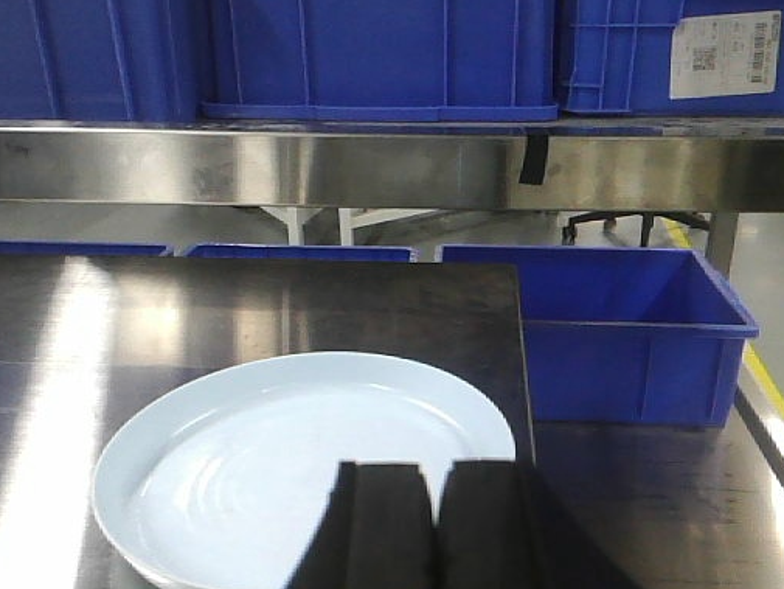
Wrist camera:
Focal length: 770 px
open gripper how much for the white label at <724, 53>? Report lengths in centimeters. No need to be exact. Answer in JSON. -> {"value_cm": 10}
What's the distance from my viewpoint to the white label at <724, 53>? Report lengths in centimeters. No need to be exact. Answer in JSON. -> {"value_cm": 73}
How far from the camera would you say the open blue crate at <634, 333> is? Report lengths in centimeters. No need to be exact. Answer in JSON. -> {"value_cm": 110}
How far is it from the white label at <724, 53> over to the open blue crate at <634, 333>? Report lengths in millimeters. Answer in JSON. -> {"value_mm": 459}
